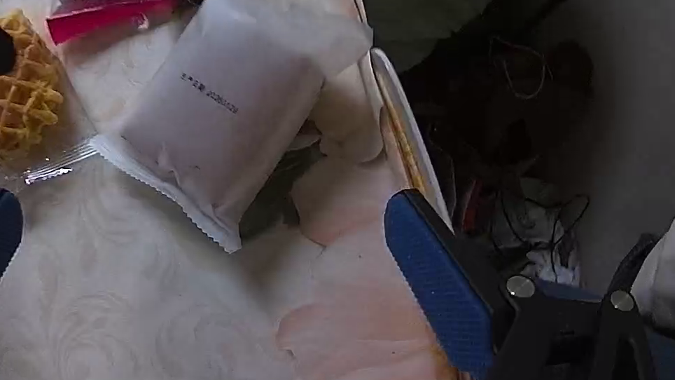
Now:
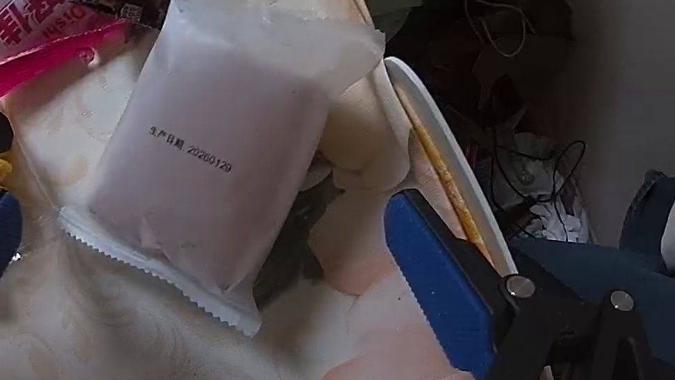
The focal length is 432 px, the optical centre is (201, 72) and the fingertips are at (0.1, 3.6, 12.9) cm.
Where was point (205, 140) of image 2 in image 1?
[221, 87]
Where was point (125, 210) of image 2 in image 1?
[150, 138]
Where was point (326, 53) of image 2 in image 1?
[325, 38]
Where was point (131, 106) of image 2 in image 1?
[168, 60]
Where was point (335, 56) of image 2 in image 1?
[331, 41]
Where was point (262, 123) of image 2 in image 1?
[266, 82]
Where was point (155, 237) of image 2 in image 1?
[169, 160]
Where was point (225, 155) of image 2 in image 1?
[234, 100]
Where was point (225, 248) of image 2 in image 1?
[222, 175]
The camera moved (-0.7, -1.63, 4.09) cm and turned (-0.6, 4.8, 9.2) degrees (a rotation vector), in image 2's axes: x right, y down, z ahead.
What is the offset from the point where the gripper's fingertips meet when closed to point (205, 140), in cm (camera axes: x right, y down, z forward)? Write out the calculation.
Match in image 1: (221, 87)
Lens distortion: small
With the camera's turn undone = (221, 87) rotated by (0.6, -4.8, -9.2) degrees = (187, 82)
Parallax in y = 82 − 140 = -58 px
Pixels from centre = 82 − 72 = 10 px
Depth = (focal length × move down − pixels from centre × move ahead) ÷ parallax = (432 × (-1.63) − 10 × 4.09) ÷ (-58) = (-704.16 − 40.9) ÷ (-58) = -745.06 ÷ (-58) = 12.8 cm
Right of the camera = (x − centre x) × depth ÷ focal length = (205 − 201) × 12.8 ÷ 432 = 0.1 cm
Down from the camera = (y − centre y) × depth ÷ focal length = (140 − 72) × 12.8 ÷ 432 = 2.0 cm
From the fingertips = (right, down, depth) − fingertips = (0.1, 2.0, 12.8) − (0.1, 3.6, 12.9) = (0.0, -1.6, -0.1) cm
Between the fingers? maybe
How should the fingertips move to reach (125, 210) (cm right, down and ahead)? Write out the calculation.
Match in image 1: (150, 138)
Lens distortion: too large to triangulate
Depth by eye ≈ 13.7 cm
Right of the camera ≈ -2.5 cm
Down from the camera ≈ 4.6 cm
From the fingertips = (right, down, depth) − fingertips = (-2.5, 4.6, 13.7) − (0.1, 3.6, 12.9) = (-2.6, 1.0, 0.8) cm
Between the fingers? maybe
